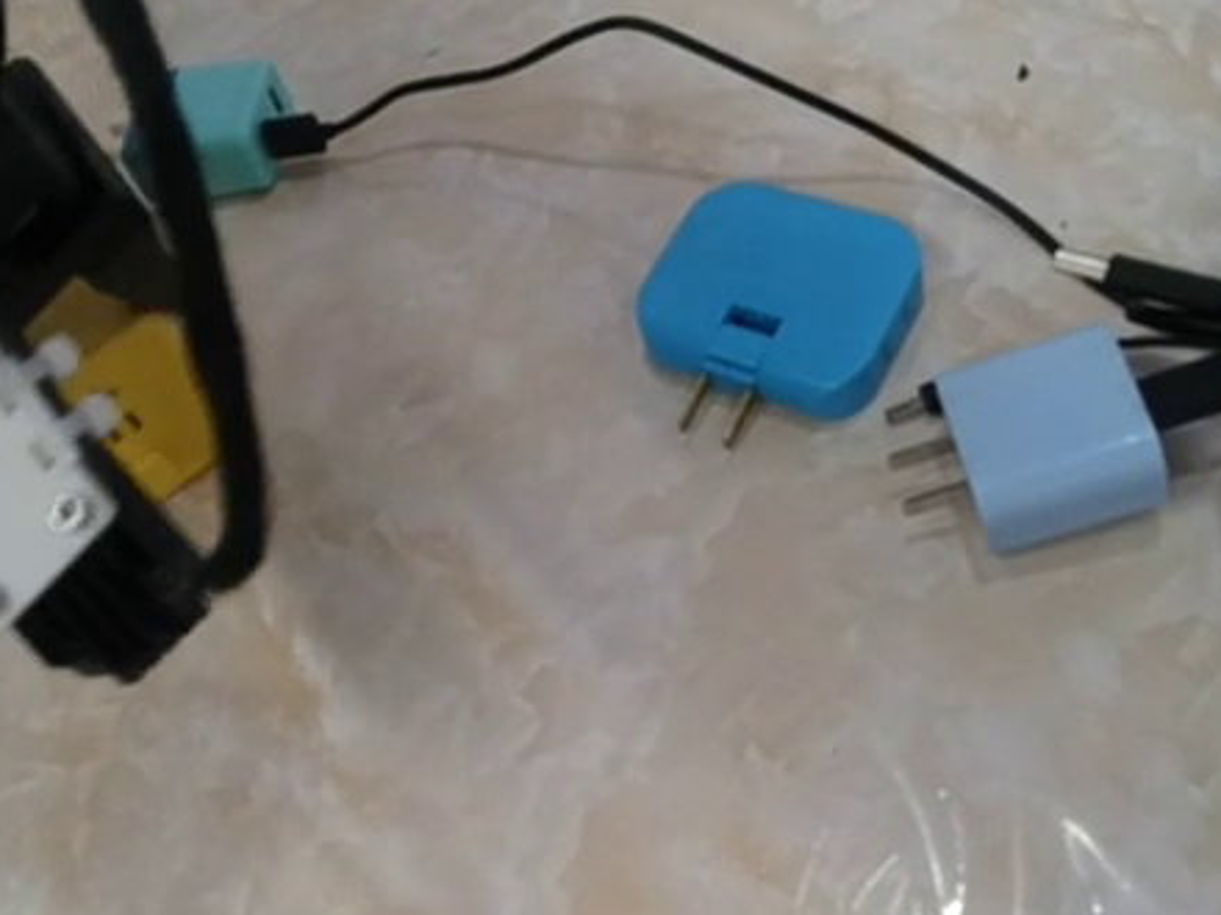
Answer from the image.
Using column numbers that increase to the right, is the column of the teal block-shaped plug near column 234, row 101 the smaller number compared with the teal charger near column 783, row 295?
yes
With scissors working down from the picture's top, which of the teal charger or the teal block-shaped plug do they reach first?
the teal block-shaped plug
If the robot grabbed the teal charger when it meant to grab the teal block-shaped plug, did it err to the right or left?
right
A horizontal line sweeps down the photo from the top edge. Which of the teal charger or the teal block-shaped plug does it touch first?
the teal block-shaped plug
